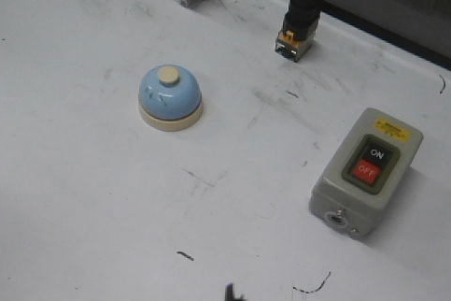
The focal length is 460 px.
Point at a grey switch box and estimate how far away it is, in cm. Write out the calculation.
Location: (355, 187)
Edges: (334, 227), (393, 118)
Size in pixels = sqrt((393 - 334)^2 + (227 - 118)^2) = 124 px
Physical size: about 10.7 cm
Distance = focal length * physical size / size in pixels = 460 * 10.7 / 124 = 39.7 cm
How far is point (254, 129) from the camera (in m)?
0.452
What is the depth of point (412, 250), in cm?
39.7
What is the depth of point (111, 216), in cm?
39.6
